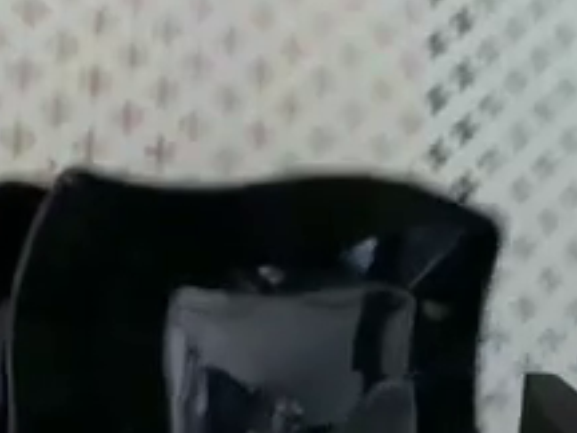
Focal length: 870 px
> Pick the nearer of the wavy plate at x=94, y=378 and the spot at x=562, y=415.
The spot at x=562, y=415
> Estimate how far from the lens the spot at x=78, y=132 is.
8.2 in
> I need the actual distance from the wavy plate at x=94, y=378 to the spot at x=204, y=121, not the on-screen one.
3.1 in
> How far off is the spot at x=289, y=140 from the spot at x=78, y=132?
2.0 in
